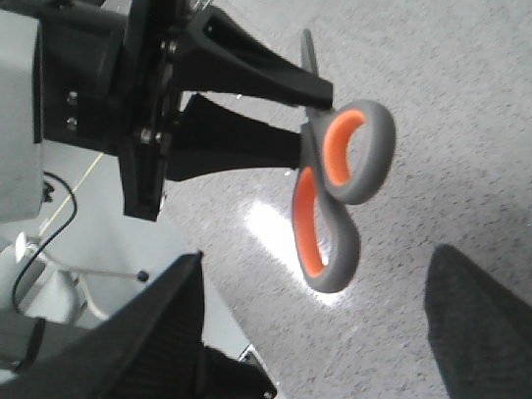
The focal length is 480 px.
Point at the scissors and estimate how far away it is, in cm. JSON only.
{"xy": [326, 178], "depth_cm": 18.8}
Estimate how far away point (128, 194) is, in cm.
24.0
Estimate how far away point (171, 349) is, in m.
0.088
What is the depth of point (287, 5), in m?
0.872
